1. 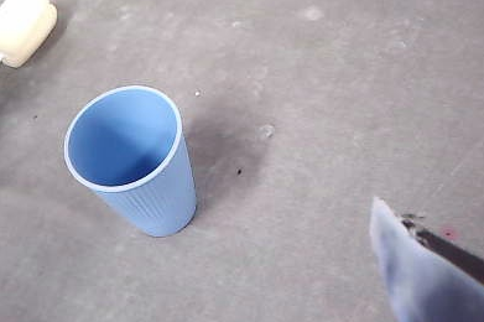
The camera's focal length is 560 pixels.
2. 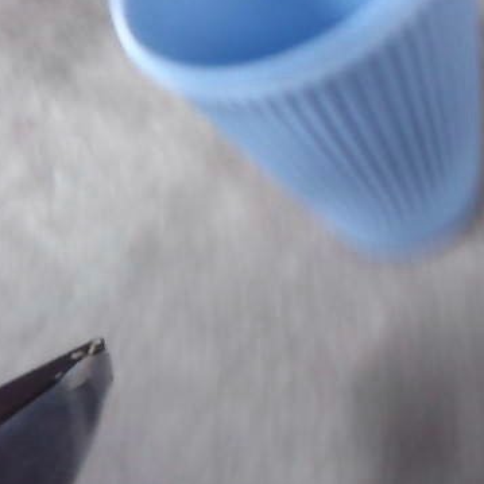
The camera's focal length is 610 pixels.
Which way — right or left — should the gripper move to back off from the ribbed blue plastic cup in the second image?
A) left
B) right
A
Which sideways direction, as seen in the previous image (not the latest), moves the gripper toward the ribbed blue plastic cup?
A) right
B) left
B
